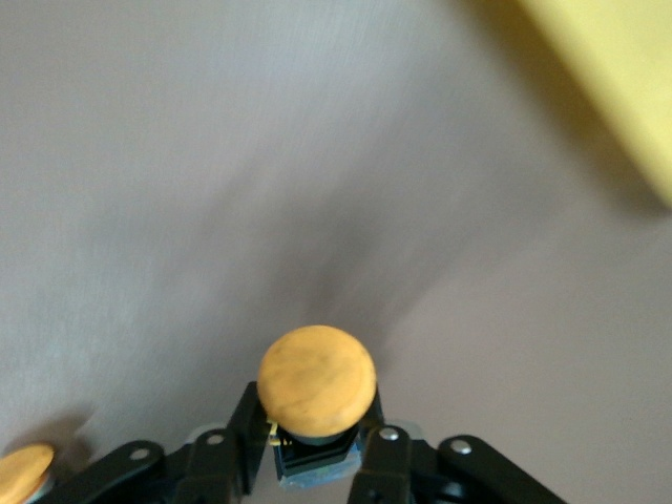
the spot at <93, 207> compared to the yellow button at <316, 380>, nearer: yellow button at <316, 380>
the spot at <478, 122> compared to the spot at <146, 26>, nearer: spot at <146, 26>
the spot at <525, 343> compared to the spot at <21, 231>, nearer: spot at <21, 231>
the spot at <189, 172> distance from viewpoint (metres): 0.180
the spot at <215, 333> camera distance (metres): 0.200
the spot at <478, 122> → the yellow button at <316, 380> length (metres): 0.140
